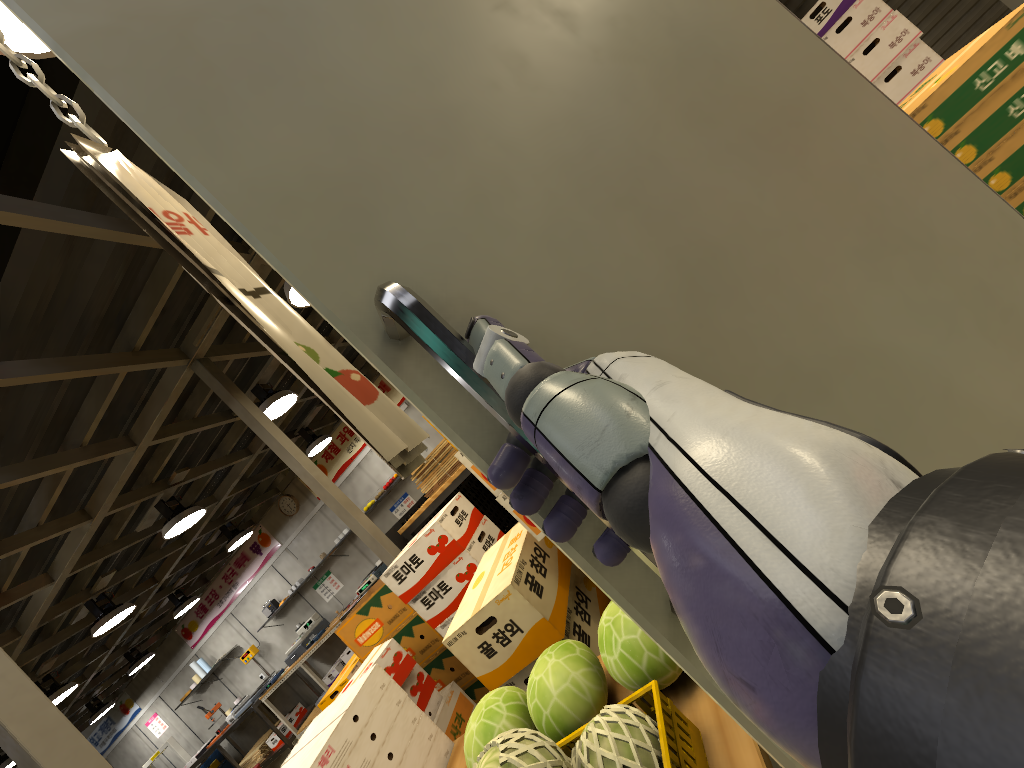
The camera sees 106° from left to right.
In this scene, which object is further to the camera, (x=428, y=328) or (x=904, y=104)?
(x=904, y=104)

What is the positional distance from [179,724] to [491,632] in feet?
30.330

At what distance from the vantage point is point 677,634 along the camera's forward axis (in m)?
0.190

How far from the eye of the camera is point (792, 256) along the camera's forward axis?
258 millimetres

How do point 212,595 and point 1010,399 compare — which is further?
point 212,595

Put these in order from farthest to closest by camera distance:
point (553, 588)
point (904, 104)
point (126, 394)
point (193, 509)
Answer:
1. point (193, 509)
2. point (126, 394)
3. point (904, 104)
4. point (553, 588)

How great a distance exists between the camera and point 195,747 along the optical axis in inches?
257.07

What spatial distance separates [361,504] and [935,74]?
5.672 m

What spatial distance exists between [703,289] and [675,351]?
0.048m

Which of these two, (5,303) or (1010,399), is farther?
(5,303)

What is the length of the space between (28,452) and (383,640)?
2054 mm

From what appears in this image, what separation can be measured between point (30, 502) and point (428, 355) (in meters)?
3.459

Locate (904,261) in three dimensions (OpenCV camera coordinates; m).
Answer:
(0.278, -0.087, 0.275)

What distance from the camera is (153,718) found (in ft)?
21.753

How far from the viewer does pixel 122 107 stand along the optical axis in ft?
0.667

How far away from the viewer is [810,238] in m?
0.265

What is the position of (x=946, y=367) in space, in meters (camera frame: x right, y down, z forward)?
(0.290, -0.011, 0.259)

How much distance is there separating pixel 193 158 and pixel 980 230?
0.533m

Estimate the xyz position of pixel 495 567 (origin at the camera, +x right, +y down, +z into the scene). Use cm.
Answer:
(-5.4, 60.1, 127.0)

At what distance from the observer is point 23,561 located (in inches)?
101.49

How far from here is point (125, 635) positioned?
184.91 inches

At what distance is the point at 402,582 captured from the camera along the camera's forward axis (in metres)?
1.727

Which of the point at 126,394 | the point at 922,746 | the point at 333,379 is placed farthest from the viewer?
the point at 126,394
